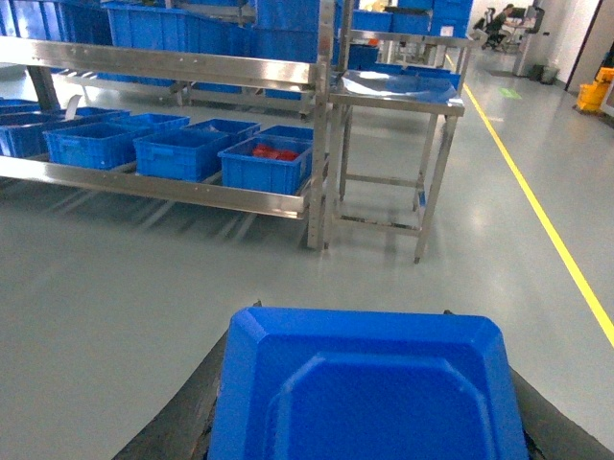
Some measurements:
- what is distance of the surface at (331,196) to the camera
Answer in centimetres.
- 185.8 centimetres
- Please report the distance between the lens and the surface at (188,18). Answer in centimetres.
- 148.5 centimetres
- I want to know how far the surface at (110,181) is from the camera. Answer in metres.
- 1.827 metres
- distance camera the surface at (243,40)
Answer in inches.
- 79.5 inches
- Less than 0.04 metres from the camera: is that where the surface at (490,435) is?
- no
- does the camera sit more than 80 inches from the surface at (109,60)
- no
